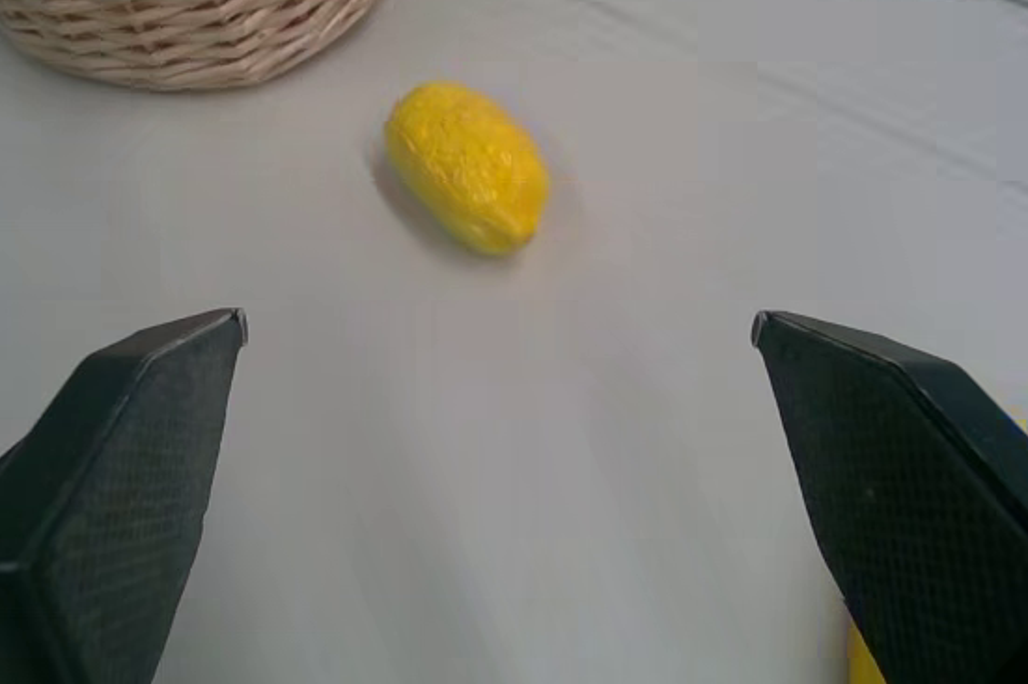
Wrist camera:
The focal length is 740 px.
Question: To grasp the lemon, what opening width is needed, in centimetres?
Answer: 4.6

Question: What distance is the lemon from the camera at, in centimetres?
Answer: 25.0

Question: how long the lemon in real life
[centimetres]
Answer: 7.1

